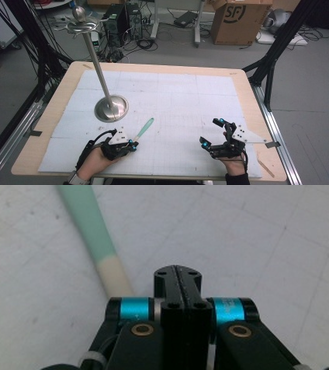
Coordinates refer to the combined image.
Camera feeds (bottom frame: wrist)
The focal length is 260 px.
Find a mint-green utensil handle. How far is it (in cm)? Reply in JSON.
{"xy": [81, 199], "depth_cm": 13.7}
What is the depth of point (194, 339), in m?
0.075
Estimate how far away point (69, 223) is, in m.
0.132
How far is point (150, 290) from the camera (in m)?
0.111
